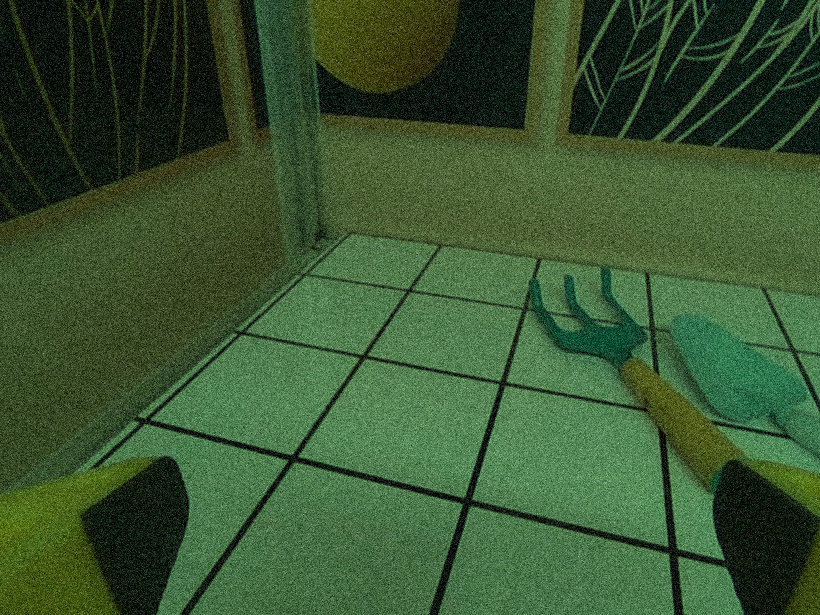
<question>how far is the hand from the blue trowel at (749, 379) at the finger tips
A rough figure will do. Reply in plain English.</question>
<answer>The Euclidean distance from the gripper fingertips to the blue trowel at (749, 379) is 33 cm.</answer>
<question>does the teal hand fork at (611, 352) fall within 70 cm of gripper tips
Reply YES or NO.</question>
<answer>YES</answer>
